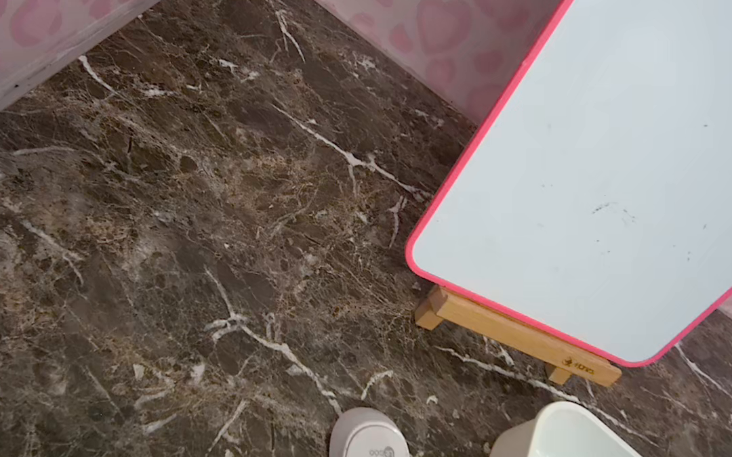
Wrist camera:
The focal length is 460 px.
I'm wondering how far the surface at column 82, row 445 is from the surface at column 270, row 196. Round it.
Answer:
Estimated: 9 in.
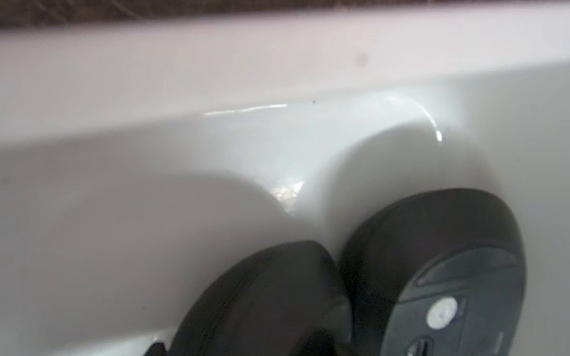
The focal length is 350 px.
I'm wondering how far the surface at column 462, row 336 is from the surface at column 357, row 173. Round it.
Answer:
Estimated: 2 in.
